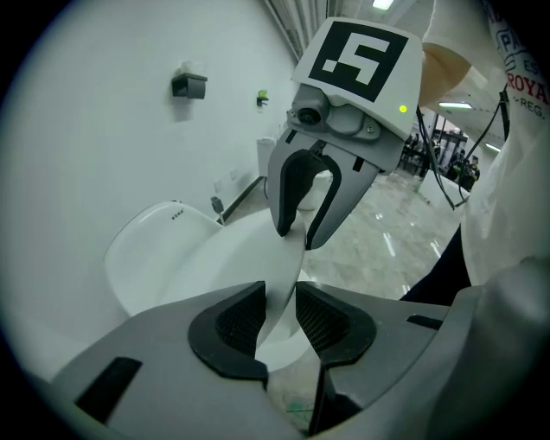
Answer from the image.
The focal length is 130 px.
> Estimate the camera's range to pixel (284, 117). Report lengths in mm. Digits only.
2283
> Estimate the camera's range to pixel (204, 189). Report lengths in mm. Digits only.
859
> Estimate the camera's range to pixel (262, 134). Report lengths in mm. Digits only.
1559
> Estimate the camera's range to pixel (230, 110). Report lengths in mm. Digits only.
866
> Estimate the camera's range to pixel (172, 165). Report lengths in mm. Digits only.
571
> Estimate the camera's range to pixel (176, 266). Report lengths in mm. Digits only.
339
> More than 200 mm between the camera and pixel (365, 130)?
No.
